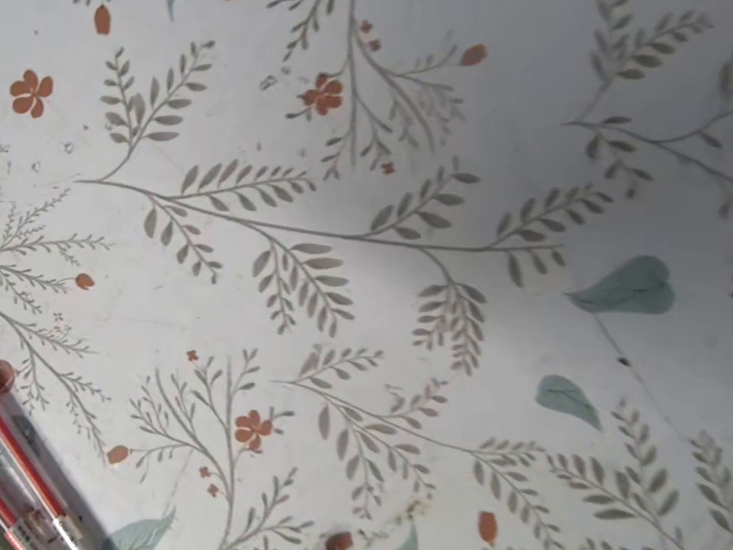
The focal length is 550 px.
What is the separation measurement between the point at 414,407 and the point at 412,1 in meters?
0.131

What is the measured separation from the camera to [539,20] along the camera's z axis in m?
0.211

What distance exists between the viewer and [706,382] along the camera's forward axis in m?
0.218

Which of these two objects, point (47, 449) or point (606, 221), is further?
point (606, 221)

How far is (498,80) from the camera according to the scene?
0.683ft

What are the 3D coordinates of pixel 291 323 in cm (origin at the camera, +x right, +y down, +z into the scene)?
(-2.8, 1.6, 19.5)

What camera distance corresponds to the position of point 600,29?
0.702ft

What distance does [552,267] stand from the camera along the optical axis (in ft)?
0.691

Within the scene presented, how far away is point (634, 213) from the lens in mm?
215

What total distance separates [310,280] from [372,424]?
0.052m

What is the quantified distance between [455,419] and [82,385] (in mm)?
134

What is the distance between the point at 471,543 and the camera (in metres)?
0.205

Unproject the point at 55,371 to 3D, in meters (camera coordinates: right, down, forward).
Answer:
(-0.114, 0.033, 0.180)

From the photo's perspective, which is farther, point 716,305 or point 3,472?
point 716,305

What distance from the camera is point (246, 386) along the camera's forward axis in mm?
192

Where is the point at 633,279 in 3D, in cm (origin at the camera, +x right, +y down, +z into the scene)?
(8.2, 0.2, 21.5)

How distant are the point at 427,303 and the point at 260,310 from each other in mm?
58

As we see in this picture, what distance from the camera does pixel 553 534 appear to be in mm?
209

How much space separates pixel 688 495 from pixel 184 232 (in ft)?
0.613

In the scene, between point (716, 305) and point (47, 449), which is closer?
point (47, 449)

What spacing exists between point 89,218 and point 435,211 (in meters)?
0.123
